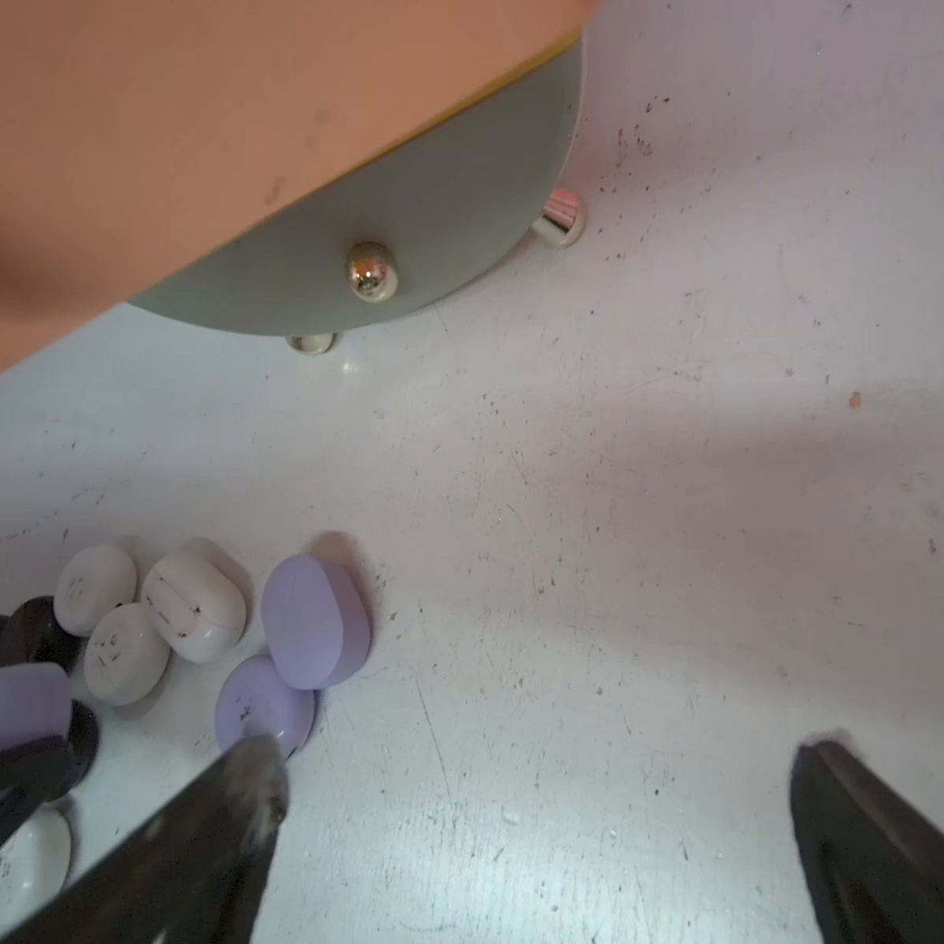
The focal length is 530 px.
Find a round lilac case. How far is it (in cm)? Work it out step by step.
Location: (314, 614)
Opposite edges: (295, 555), (333, 683)
Size in pixels = sqrt((333 - 295)^2 + (683 - 555)^2) = 134 px
Actual size: about 6.0 cm
Depth = focal length * actual size / size in pixels = 530 * 6.0 / 134 = 23.7 cm
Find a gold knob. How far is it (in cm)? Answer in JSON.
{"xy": [371, 263], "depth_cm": 23.1}
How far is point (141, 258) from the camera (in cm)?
8.8
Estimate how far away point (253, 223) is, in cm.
8.7
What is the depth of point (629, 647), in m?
0.215
